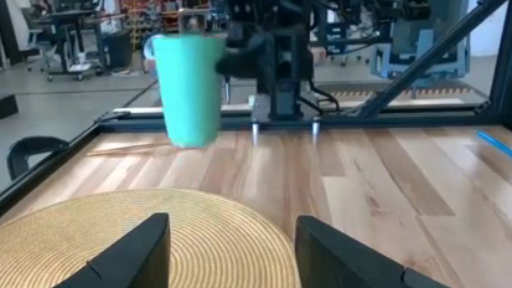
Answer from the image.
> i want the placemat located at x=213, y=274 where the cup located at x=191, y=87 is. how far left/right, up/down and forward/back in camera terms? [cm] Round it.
2 centimeters to the left, 19 centimeters up, 7 centimeters forward.
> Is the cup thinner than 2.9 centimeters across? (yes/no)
No.
